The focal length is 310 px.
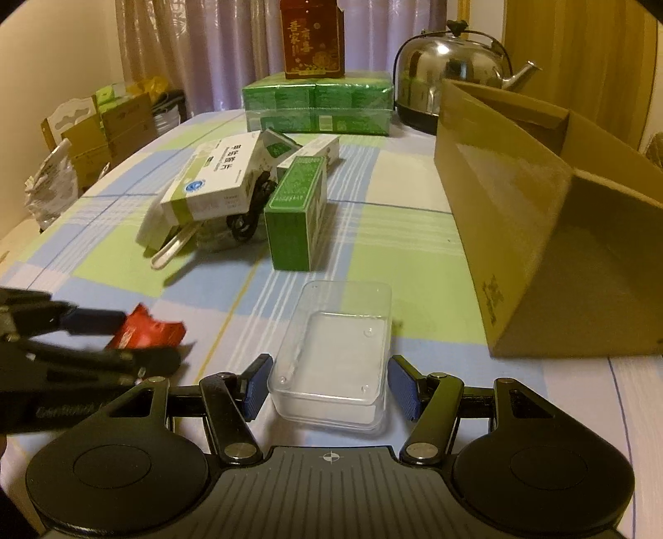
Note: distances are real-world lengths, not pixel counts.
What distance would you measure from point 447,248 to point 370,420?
0.199 metres

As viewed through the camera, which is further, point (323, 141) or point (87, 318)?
point (323, 141)

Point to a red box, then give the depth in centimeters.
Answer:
(313, 37), 42.2 centimeters

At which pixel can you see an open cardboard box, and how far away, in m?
[538,231], 0.127 m

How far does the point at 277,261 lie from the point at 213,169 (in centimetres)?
9.8

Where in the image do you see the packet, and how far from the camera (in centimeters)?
(145, 329), 17.6 centimeters

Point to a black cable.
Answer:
[248,216]

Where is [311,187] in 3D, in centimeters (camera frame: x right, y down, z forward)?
(-1.5, -8.0, 23.9)

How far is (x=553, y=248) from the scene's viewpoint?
0.395 feet

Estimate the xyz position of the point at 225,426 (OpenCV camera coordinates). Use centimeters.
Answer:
(-2.5, 3.3, 6.5)

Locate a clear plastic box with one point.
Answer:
(335, 356)

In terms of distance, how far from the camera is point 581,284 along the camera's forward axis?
130 mm

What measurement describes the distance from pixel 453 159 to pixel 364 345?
25.5 centimetres

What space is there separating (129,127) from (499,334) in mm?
1439

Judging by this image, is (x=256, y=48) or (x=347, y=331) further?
(x=256, y=48)

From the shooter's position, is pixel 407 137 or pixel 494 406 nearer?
pixel 494 406

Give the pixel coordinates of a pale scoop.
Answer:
(174, 246)

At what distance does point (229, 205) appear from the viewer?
0.223m

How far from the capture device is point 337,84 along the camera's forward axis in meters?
0.442

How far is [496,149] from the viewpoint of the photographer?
0.574 feet

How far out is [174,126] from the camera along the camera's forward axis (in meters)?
1.318

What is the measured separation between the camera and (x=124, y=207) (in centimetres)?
35.6

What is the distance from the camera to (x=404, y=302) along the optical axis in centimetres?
22.4
